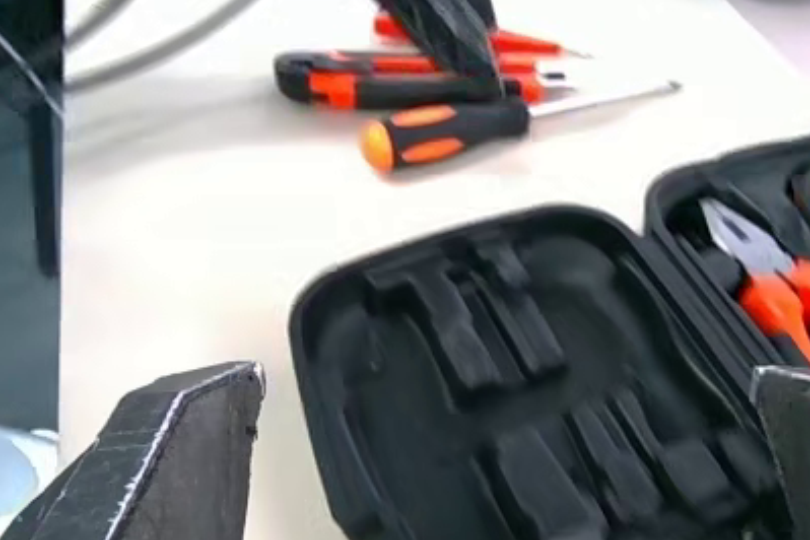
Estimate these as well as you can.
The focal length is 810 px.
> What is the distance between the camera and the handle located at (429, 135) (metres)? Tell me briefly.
From the lens, the handle located at (429, 135) is about 0.371 m away.
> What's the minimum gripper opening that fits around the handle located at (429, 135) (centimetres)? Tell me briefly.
From the image, the width of the handle located at (429, 135) is estimated at 2.3 cm.
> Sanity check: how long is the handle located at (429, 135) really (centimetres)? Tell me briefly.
End to end, the handle located at (429, 135) spans about 8.5 cm.
